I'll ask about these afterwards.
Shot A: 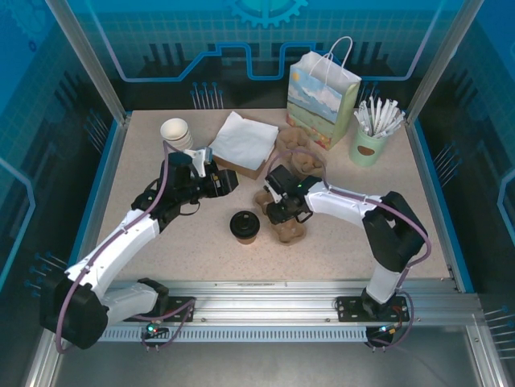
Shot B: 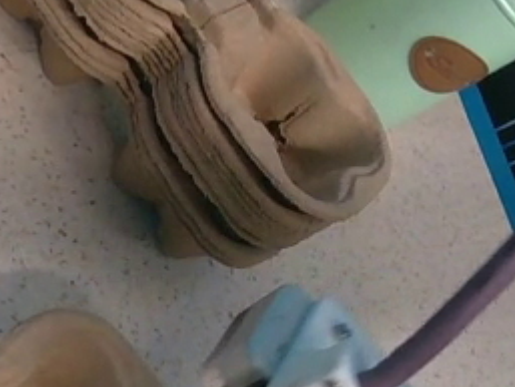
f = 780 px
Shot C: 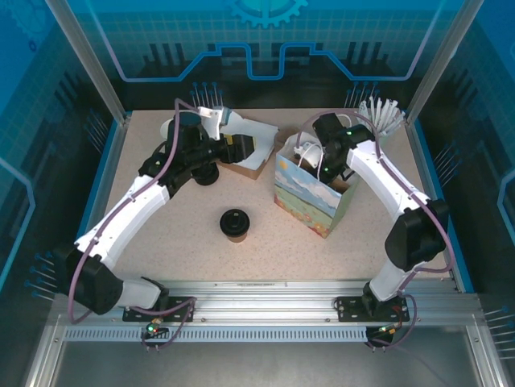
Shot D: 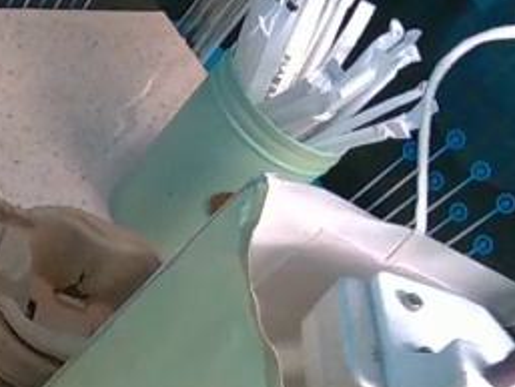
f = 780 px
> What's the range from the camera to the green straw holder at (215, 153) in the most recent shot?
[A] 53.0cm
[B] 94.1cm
[A] 53.0cm
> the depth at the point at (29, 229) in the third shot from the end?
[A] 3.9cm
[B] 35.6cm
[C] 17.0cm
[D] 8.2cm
[B] 35.6cm
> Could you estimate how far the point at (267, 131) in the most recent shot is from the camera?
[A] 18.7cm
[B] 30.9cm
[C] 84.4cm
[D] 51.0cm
[D] 51.0cm
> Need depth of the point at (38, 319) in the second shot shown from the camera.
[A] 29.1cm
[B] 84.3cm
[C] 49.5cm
[A] 29.1cm
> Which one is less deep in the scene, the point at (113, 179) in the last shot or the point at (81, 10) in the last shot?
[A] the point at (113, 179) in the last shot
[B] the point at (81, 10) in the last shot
[A] the point at (113, 179) in the last shot
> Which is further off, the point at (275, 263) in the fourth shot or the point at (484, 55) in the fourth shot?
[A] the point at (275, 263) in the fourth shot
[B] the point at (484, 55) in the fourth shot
[B] the point at (484, 55) in the fourth shot
